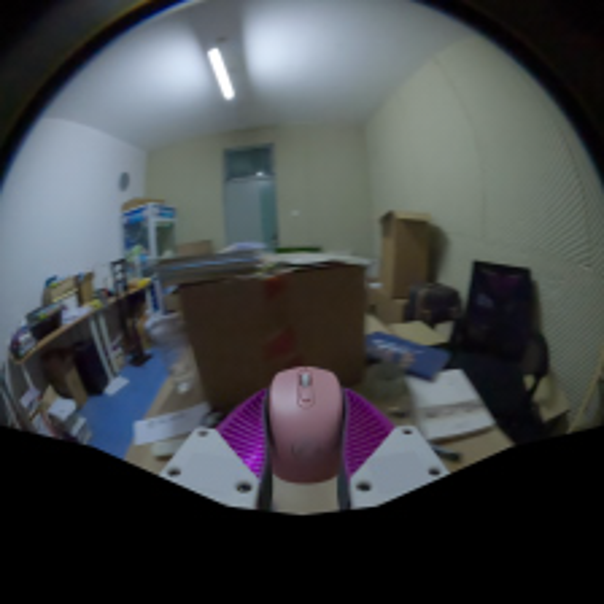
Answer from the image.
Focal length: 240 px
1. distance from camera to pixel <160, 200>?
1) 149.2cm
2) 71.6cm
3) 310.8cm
3
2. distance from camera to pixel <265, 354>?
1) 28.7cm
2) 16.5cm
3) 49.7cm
3
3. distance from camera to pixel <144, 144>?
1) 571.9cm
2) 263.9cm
2
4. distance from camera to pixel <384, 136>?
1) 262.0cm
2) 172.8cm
1
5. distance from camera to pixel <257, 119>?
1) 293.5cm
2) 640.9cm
1
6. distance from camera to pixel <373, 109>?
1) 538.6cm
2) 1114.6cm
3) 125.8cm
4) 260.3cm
4
